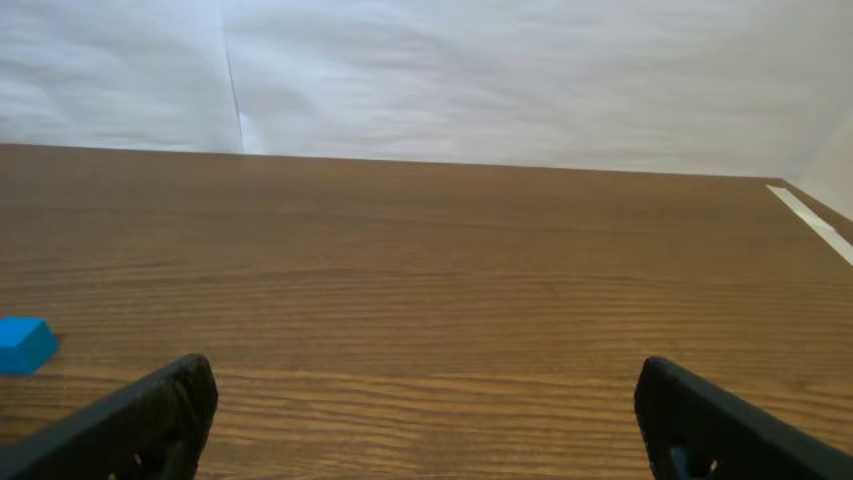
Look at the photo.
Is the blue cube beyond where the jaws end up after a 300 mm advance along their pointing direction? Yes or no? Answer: no
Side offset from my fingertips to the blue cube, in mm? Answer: left by 267 mm
